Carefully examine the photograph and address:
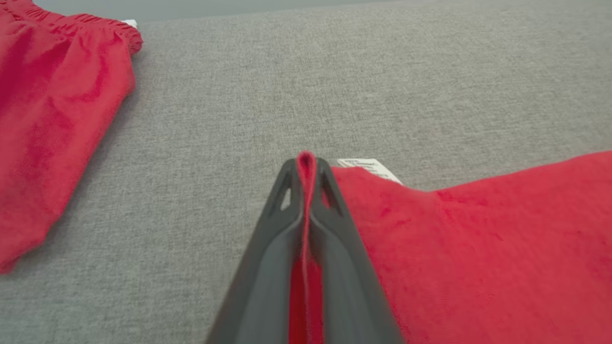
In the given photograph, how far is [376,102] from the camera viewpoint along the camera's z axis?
7.17 inches

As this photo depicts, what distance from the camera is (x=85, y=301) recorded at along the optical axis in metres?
0.121

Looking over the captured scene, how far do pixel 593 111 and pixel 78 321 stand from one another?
0.870 ft

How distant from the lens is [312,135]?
16.5 centimetres

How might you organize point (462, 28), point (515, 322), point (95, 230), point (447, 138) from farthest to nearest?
point (462, 28) → point (447, 138) → point (95, 230) → point (515, 322)

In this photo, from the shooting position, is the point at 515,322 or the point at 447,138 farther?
the point at 447,138

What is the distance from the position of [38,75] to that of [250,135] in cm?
12.2

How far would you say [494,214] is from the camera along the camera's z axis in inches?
5.46

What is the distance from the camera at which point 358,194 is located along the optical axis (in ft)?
0.445

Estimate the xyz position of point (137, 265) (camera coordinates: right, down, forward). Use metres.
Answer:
(-0.068, 0.038, 0.128)

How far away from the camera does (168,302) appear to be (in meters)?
0.121

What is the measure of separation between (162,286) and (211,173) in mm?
53

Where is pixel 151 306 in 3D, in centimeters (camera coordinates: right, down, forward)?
(-5.8, 5.0, 12.0)

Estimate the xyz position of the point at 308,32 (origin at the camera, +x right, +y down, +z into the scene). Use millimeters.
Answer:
(2, -99, 222)

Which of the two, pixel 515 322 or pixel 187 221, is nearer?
pixel 515 322

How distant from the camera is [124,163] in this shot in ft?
0.512

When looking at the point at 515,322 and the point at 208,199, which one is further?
the point at 208,199

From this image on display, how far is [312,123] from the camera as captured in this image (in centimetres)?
17.0

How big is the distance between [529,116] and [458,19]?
106 millimetres

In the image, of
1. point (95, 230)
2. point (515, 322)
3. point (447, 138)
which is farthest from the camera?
point (447, 138)

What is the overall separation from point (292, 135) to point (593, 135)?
0.508ft

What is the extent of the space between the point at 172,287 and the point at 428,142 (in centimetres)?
13.5

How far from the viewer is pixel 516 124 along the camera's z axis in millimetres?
170
